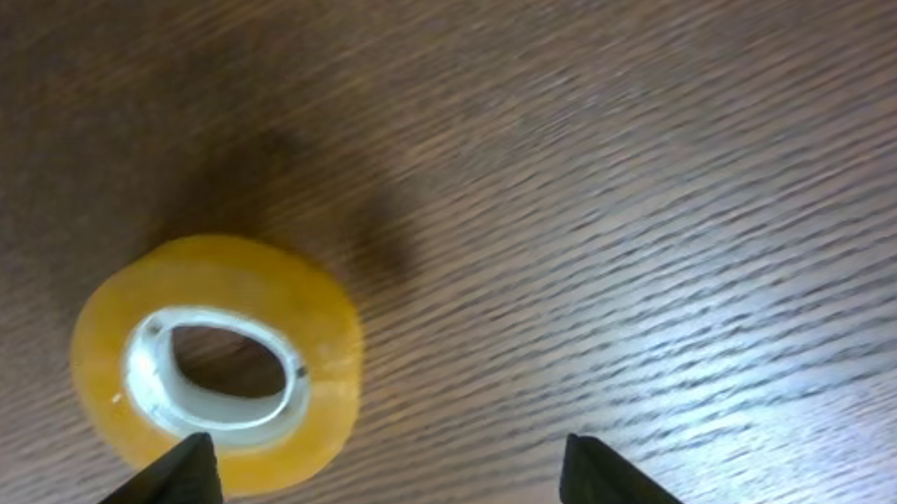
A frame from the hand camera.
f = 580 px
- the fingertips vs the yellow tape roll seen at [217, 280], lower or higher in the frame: lower
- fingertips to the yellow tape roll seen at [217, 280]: 3.4 centimetres left, 2.0 centimetres up, 2.6 centimetres forward
